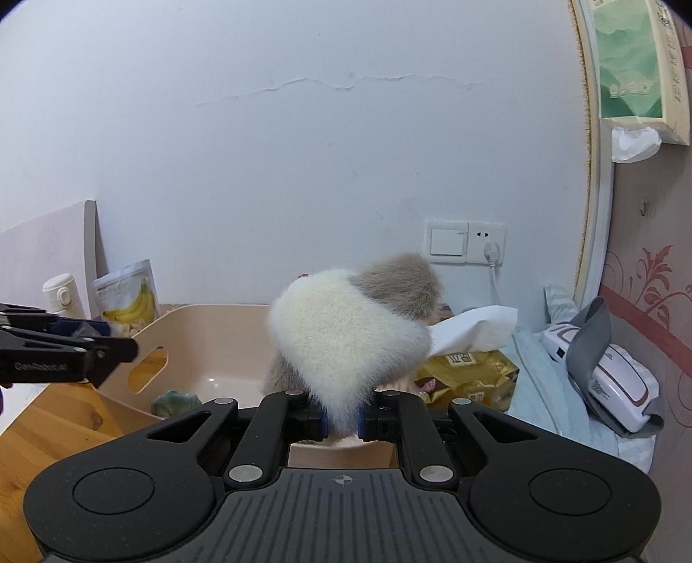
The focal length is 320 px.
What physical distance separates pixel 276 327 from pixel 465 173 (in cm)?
57.5

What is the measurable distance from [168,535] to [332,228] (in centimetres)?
61.2

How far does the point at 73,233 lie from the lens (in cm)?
57.6

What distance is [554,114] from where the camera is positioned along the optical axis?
48.2 centimetres

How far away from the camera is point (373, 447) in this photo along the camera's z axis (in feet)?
0.616

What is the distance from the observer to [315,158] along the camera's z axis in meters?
0.564

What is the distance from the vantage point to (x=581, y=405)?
34.9 cm

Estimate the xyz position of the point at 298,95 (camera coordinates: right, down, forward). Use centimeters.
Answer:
(-8.6, -39.5, 51.3)

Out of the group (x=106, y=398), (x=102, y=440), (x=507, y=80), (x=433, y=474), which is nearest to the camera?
(x=433, y=474)

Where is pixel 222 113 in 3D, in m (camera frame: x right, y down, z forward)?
(-0.241, -0.380, 0.528)

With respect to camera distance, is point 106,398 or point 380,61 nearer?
point 106,398

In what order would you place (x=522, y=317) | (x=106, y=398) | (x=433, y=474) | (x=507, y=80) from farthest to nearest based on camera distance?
1. (x=522, y=317)
2. (x=507, y=80)
3. (x=106, y=398)
4. (x=433, y=474)

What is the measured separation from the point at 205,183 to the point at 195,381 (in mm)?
405

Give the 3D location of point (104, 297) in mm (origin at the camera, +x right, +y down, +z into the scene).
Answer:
(-410, -12, 442)

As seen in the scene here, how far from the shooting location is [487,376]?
1.075ft

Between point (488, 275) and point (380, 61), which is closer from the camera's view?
point (380, 61)

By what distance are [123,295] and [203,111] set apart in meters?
0.391

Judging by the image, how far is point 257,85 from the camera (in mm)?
505

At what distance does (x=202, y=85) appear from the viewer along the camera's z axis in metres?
0.500

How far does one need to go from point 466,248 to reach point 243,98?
53.8cm

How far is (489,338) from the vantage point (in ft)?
1.130

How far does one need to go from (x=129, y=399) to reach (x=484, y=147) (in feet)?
2.291
